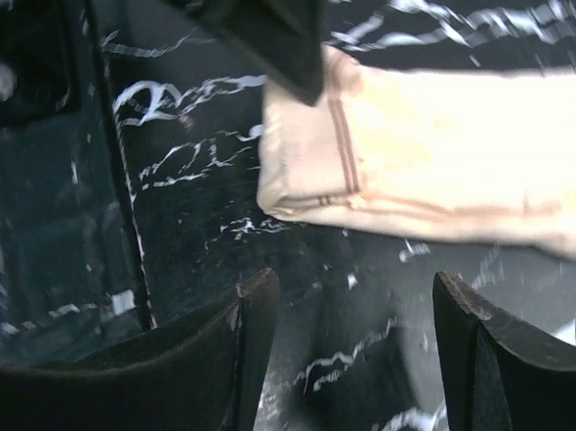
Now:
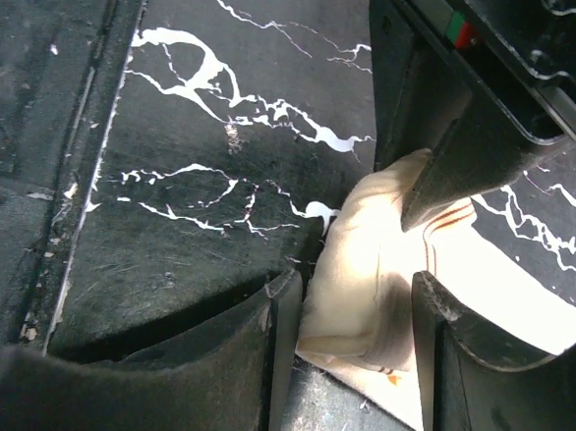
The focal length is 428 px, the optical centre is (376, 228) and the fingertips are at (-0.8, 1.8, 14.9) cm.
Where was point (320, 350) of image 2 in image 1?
[279, 206]
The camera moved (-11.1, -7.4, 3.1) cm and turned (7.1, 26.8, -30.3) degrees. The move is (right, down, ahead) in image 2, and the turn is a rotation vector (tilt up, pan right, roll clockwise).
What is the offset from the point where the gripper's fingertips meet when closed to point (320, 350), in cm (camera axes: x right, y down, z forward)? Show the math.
Same point in image 1: (279, 206)
Lens distortion: small
Corrected for the turn = (279, 206) rotated by (-7.1, -26.8, 30.3) degrees = (54, 141)
Parallax in x = 54 - 320 = -266 px
Pixels from centre = 54 - 376 = -322 px
Depth = (focal length × move right - pixels from centre × move ahead) / parallax = (428 × (-11.1) - (-322) × 3.1) / (-266) = (-4750.8 - (-998.2)) / (-266) = -3752.6 / (-266) = 14.1 cm
Right of the camera = (x - centre x) × depth / focal length = (320 - 376) × 14.1 / 428 = -1.8 cm
Down from the camera = (y - centre y) × depth / focal length = (350 - 228) × 14.1 / 428 = 4.0 cm
Offset = (right, down, depth) - fingertips = (-1.8, 4.0, 14.1) - (-0.8, 1.8, 14.9) = (-1.0, 2.2, -0.8) cm
Would the fingertips close on that exact spot? yes
